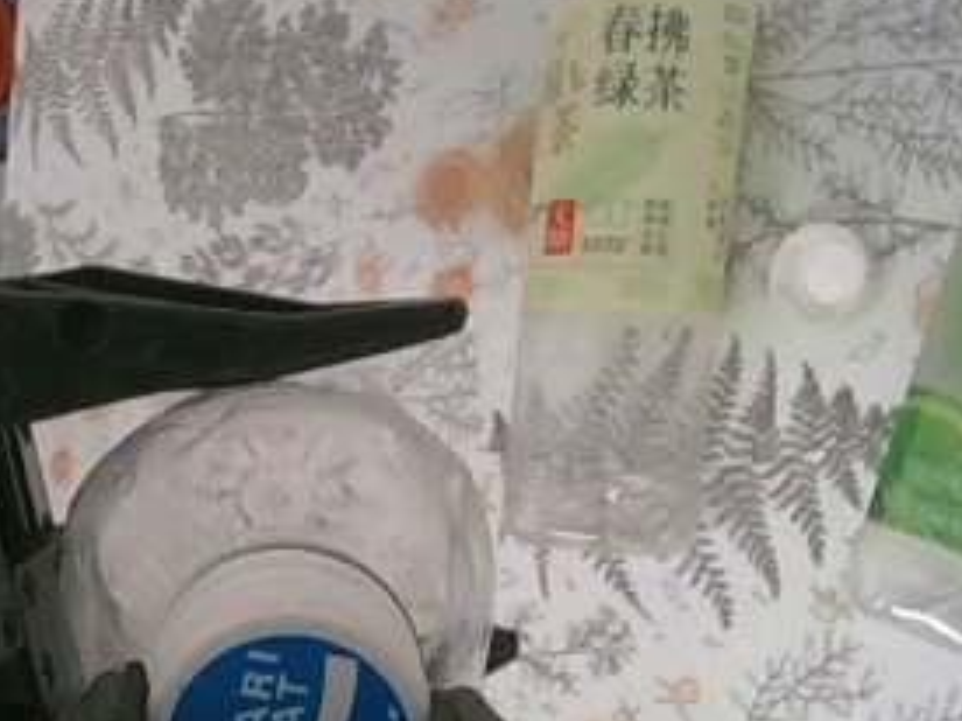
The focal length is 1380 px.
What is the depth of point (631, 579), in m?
0.468
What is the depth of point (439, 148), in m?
0.523
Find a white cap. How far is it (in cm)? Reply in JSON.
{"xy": [285, 659], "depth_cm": 13.4}
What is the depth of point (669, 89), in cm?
39.8
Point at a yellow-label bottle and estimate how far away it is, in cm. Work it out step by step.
Location: (641, 113)
Edges: (535, 191), (729, 212)
Size in the image = √((729 − 535)² + (212 − 191)²) = 195 px
Physical size ≈ 5.8 cm
Distance = focal length × physical size ÷ size in the image = 1380 × 5.8 ÷ 195 = 41.0 cm
